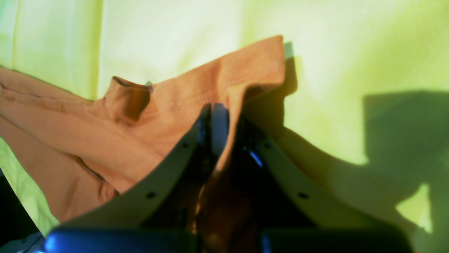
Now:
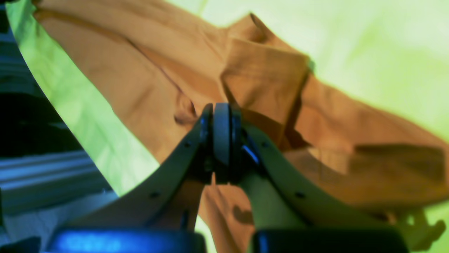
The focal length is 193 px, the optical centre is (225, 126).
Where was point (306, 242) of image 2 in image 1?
on the gripper
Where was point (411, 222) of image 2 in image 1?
out of view
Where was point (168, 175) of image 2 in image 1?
on the gripper
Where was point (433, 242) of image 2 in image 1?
out of view
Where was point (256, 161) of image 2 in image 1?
on the gripper
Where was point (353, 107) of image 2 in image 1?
hidden
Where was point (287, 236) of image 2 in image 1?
on the gripper
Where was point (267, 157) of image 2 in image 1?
on the gripper
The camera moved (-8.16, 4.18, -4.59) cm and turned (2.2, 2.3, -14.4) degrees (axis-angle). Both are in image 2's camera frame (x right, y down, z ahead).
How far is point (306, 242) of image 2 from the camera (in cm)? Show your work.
Same point in image 1: it moves with the camera, so can't triangulate
Depth: about 3.8 cm
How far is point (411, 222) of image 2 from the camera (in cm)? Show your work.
Same point in image 1: out of view, so can't triangulate
Depth: about 12.1 cm
